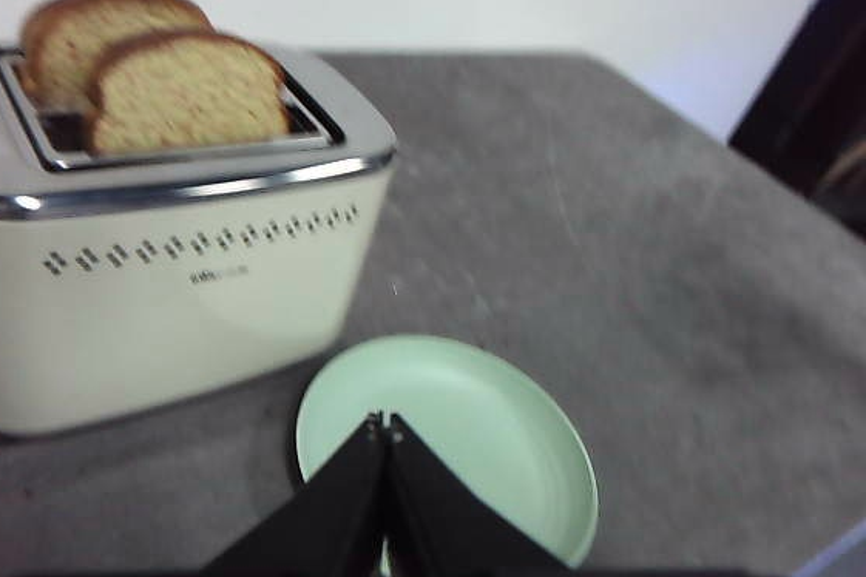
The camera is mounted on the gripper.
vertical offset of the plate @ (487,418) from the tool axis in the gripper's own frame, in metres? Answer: down: 0.189m
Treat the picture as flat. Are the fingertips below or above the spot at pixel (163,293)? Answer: below
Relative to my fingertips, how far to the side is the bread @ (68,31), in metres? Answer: left: 0.158m
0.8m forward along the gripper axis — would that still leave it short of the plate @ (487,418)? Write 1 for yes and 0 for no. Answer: 0
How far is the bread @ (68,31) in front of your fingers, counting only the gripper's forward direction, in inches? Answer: 10.3in
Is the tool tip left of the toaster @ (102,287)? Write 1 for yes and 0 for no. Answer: 0
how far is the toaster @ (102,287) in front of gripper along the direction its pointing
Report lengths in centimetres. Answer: 20.6cm
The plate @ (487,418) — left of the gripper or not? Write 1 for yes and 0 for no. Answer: 0
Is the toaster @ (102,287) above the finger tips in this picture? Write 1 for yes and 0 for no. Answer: 1
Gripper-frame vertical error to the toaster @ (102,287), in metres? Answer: down: 0.044m
